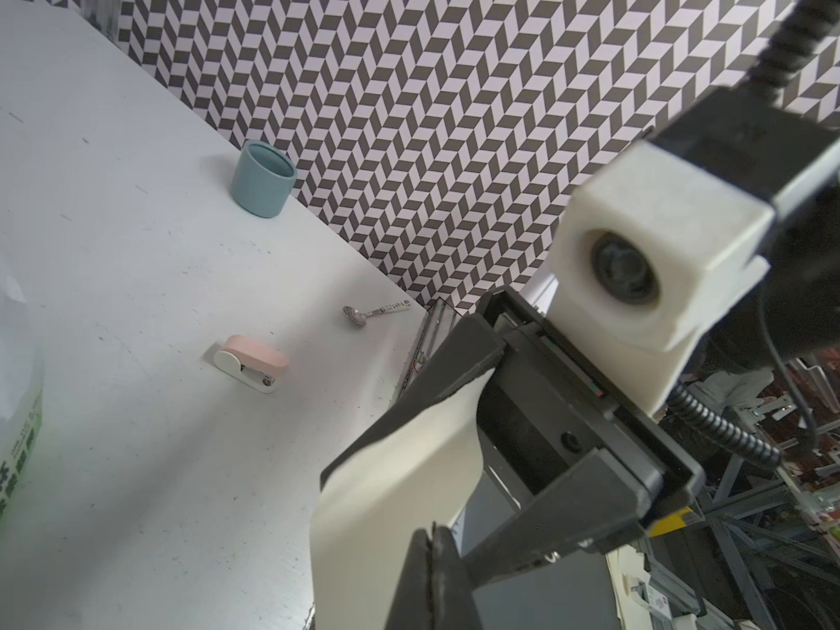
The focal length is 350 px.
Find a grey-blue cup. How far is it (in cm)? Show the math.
Location: (265, 169)
Edge pixels: (250, 212), (275, 148)
Apparent size = sqrt((275 - 250)^2 + (212 - 148)^2) = 69 px
Physical size ≈ 10.2 cm
Depth = focal length * physical size / apparent size = 350 * 10.2 / 69 = 51.7 cm
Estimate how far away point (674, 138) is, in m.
0.074
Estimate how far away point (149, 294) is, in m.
0.357
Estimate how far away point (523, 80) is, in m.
0.534
